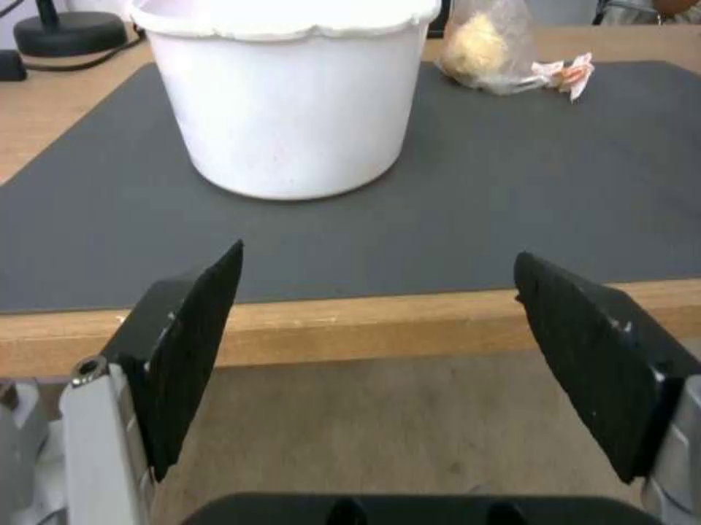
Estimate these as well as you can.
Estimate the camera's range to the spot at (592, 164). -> around 30.4 centimeters
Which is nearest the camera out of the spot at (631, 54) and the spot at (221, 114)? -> the spot at (221, 114)
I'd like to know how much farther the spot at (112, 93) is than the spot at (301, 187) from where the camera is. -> around 15.6 centimeters
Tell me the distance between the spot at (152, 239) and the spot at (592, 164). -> around 34.8 centimeters
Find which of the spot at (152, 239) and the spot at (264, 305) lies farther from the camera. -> the spot at (152, 239)
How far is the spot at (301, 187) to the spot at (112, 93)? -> around 30.2 centimeters
